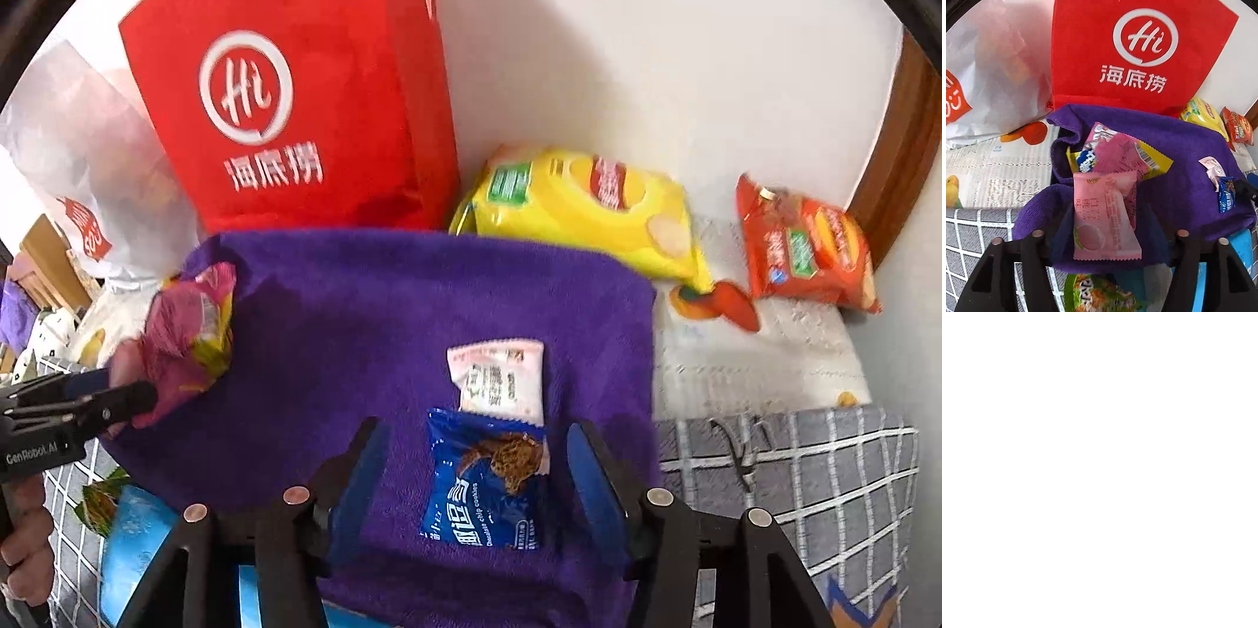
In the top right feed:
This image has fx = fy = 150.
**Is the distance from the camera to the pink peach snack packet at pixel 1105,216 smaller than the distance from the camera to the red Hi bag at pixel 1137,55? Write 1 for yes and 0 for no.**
1

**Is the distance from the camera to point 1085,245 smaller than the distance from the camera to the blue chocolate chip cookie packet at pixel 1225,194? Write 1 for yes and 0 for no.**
1

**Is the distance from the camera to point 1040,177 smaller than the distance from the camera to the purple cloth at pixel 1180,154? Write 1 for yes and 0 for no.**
1

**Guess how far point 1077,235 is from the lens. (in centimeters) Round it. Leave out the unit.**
10

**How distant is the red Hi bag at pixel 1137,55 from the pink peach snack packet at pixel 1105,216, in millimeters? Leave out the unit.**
184

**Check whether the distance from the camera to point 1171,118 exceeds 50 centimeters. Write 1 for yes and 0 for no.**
0

